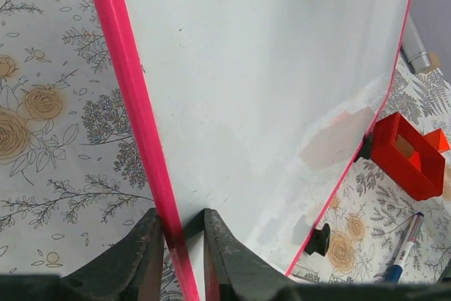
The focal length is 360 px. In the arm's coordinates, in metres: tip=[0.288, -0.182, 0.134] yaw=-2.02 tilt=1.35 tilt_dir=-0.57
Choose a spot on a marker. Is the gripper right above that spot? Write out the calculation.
Marker: pixel (394, 272)
Spot straight below the gripper: (182, 217)
Error right in the image ≈ 0.310 m
Error up in the image ≈ 0.020 m, ignoring height (the point only appears below the landing spot because of the viewpoint)
Image right, in the arm's axes = (cos(yaw), sin(yaw)) = (cos(-2.02), sin(-2.02)) = (-0.434, -0.901)
Image up, in the arm's axes = (-sin(yaw), cos(yaw)) = (0.901, -0.434)
Move = error right * image right + error up * image up = 0.310 * (-0.434, -0.901) + 0.020 * (0.901, -0.434) = (-0.117, -0.288) m
Goal = tip + move = (0.288, -0.182) + (-0.117, -0.288) = (0.171, -0.470) m
Distance to move = sqrt((-0.117)^2 + (-0.288)^2) = 0.311 m
Lined up (within 0.02 m)? 0.311 >= 0.02, so no
